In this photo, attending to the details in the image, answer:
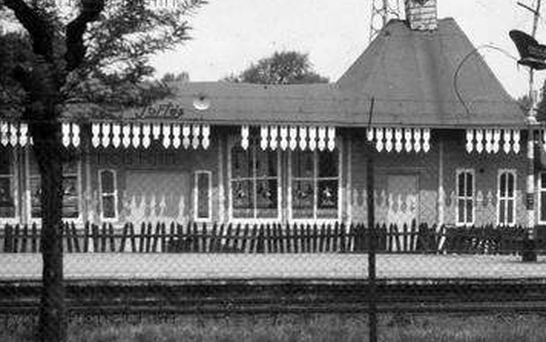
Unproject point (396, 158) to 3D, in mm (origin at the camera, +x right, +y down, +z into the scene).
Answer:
(3761, -371, 26802)

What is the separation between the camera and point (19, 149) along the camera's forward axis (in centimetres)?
2639

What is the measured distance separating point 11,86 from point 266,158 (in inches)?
660

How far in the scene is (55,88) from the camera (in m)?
9.90

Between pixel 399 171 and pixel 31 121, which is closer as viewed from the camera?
pixel 31 121

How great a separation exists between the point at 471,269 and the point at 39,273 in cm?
865

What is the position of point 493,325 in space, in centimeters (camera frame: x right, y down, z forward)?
(272, 192, 1081)

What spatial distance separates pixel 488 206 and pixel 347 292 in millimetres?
14676

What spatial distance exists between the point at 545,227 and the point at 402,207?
4.80 m

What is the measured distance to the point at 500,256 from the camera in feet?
72.0

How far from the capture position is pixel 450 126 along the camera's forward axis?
26.0 meters

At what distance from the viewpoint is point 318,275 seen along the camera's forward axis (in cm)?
1735

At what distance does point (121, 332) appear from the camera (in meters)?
10.4

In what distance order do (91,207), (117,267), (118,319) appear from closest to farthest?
(118,319) → (117,267) → (91,207)

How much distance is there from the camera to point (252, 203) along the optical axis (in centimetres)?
2690

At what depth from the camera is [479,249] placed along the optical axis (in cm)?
2248

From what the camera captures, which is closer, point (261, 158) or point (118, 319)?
point (118, 319)

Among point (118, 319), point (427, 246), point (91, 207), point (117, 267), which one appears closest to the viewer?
point (118, 319)

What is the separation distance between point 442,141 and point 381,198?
2.57 metres

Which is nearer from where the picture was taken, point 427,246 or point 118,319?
point 118,319

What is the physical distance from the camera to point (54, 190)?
9835 mm

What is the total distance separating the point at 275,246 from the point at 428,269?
4.45 metres

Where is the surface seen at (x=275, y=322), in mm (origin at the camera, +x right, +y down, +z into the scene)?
(37, 1899, 11187)
